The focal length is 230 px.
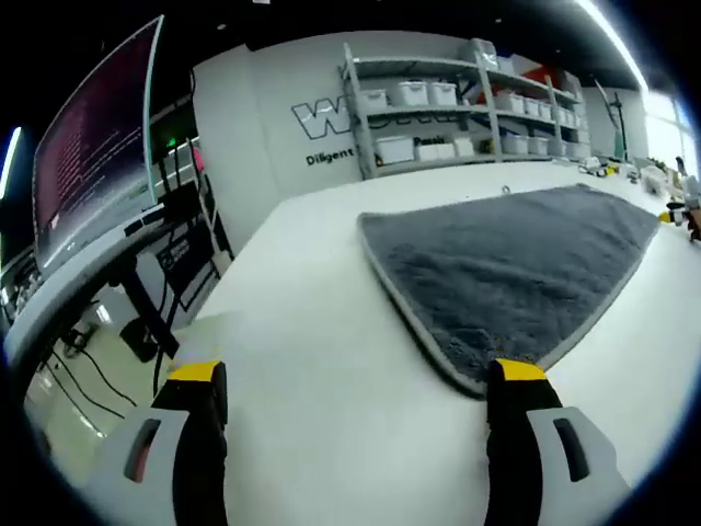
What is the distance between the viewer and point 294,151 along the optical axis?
75.86 inches

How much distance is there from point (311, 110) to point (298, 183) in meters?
0.72

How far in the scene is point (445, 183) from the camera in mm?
698

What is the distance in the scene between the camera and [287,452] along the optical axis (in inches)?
5.05

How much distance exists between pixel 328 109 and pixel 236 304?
2017 millimetres

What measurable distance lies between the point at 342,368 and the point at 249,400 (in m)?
0.10

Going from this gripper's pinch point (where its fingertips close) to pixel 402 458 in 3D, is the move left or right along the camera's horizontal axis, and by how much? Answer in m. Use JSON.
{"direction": "right", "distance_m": 0.034}

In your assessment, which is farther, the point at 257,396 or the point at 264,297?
the point at 264,297

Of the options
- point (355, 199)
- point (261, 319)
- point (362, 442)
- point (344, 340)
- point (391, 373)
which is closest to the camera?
point (362, 442)

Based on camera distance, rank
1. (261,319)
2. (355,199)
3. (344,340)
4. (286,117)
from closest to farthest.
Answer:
(344,340) → (261,319) → (355,199) → (286,117)

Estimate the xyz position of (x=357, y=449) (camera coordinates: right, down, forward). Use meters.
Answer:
(0.002, 0.131, 0.125)

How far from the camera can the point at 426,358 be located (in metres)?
0.18

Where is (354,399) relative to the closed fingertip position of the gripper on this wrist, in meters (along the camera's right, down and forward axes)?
(0.002, 0.059, 0.041)

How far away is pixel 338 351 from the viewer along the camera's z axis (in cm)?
21.7

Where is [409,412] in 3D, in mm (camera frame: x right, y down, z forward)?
(40, 110, 143)

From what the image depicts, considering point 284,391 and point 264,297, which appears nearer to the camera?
point 284,391

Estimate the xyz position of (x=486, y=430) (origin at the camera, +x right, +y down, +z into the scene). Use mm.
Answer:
(90, 114, 109)

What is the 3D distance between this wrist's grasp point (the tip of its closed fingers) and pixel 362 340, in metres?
0.10

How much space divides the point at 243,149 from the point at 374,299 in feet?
7.50

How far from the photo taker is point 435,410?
13.8cm

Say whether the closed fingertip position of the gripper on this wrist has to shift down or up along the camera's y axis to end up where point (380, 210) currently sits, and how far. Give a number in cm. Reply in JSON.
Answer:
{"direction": "up", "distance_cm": 18.2}

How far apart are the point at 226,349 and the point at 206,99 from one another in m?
2.62

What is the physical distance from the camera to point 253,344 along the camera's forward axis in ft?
0.82

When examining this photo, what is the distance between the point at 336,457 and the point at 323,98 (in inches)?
89.70

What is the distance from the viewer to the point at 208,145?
1819mm

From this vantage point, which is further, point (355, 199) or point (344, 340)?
point (355, 199)

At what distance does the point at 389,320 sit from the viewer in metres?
0.24
